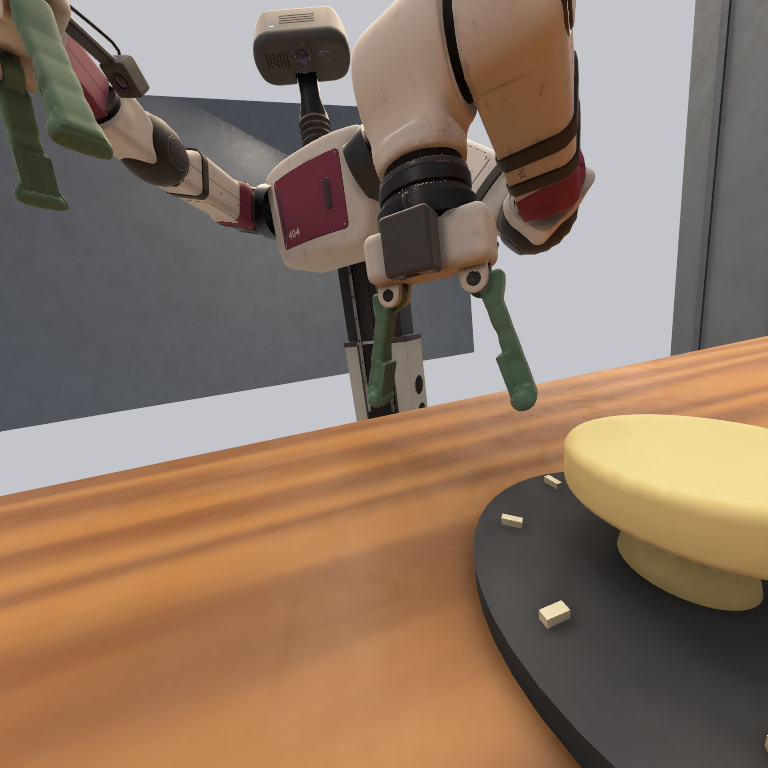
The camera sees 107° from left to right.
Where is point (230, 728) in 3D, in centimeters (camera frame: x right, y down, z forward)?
(-4.3, 9.7, 7.9)

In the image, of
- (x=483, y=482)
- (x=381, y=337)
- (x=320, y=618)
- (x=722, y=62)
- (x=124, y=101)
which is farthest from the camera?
(x=722, y=62)

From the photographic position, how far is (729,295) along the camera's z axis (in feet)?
8.815

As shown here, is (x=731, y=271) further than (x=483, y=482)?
Yes

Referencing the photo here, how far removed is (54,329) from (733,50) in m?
9.275

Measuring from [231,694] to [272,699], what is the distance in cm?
1.4

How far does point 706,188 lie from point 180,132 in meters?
7.432

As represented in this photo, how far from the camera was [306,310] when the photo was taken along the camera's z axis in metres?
5.888

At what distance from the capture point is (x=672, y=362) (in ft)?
1.335

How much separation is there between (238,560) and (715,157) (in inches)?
179.11

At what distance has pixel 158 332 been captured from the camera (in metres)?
5.281

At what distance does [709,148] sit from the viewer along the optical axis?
8.614 feet

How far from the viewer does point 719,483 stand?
0.069 meters

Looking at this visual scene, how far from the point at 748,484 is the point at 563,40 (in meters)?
0.211

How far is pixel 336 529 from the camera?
0.153 m

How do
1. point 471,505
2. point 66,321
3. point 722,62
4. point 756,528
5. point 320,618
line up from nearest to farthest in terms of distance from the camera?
1. point 756,528
2. point 320,618
3. point 471,505
4. point 722,62
5. point 66,321

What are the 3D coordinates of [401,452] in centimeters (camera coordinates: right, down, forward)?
(1.5, 5.7, 23.5)

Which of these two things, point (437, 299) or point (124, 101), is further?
point (437, 299)

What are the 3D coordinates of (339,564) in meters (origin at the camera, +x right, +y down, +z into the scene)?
(-0.021, 0.083, 0.130)

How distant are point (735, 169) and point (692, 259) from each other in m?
0.743

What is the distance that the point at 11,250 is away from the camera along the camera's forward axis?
4.585 meters

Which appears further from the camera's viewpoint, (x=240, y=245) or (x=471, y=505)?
(x=240, y=245)

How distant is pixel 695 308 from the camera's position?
2.914m
